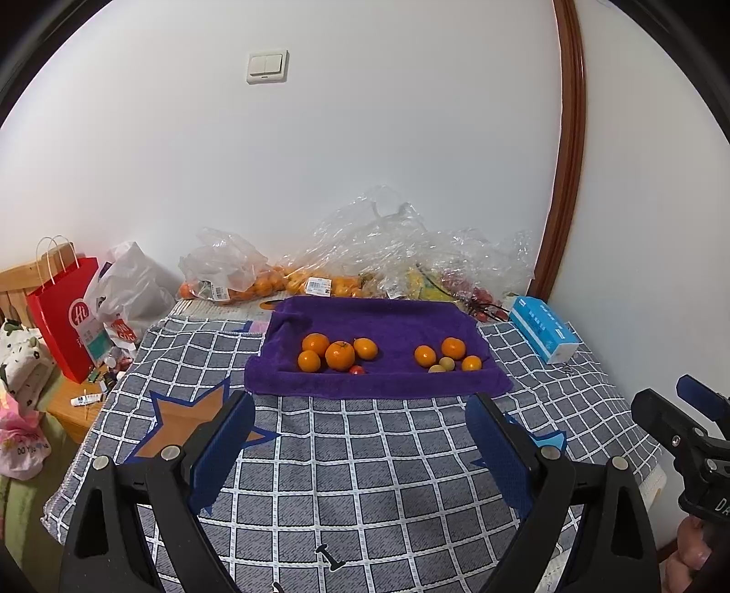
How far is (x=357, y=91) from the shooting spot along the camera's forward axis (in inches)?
18.02

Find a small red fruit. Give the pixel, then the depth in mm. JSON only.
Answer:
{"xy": [357, 370], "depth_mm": 383}

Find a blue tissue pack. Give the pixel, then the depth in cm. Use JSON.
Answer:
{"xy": [543, 329], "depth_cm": 46.2}

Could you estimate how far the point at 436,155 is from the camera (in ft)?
1.807

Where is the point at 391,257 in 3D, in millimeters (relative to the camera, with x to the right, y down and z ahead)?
(68, -128, 595)

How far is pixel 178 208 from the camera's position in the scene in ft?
1.728

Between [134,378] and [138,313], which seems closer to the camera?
[134,378]

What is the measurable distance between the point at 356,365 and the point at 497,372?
21.6 centimetres

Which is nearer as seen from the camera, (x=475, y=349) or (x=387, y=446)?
(x=387, y=446)

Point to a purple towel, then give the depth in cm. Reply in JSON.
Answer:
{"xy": [388, 329], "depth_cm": 51.2}

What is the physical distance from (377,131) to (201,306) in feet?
1.727

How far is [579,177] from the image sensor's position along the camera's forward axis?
1.732 feet

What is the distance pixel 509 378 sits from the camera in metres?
0.411

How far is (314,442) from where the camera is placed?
0.298m

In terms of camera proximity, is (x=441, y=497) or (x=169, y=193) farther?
(x=169, y=193)

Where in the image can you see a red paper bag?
(64, 310)

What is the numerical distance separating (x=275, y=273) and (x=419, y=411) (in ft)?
1.401

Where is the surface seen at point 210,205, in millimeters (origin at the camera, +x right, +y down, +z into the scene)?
(-343, -255, 541)

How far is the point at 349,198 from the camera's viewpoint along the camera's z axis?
1.914ft

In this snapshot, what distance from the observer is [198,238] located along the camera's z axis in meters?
0.432

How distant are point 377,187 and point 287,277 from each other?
0.281m
